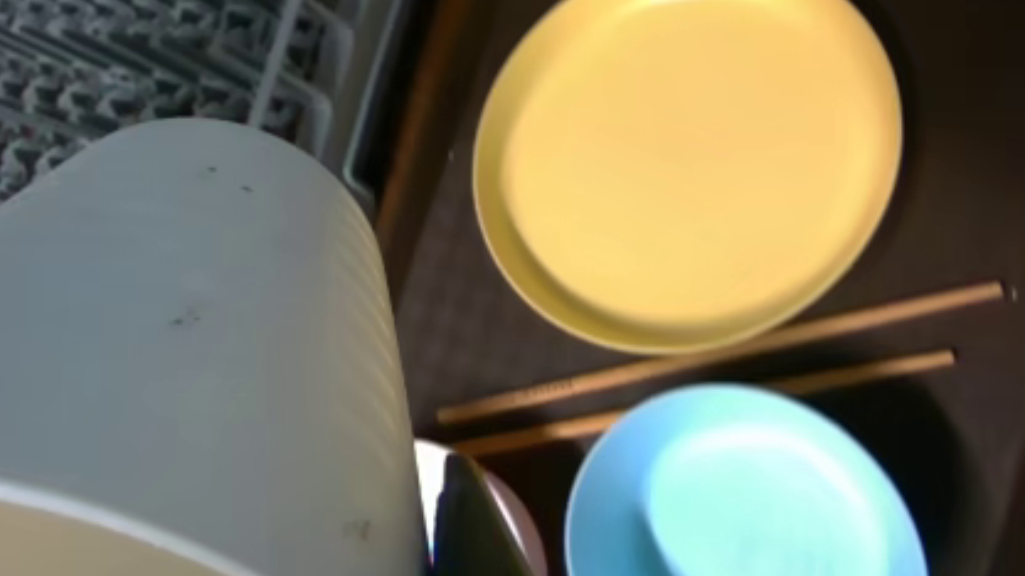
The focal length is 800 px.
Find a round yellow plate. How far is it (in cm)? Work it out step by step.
Location: (691, 141)
Opposite edges: (476, 151), (898, 151)
Size in pixels = 898 − 476 = 422 px
Actual size ≈ 18.4 cm
Distance = focal length × actual size / size in pixels = 800 × 18.4 / 422 = 34.9 cm
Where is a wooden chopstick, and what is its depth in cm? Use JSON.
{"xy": [898, 311], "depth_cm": 30.6}
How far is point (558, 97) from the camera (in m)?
0.406
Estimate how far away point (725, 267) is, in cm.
34.5
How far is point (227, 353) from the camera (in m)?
0.072
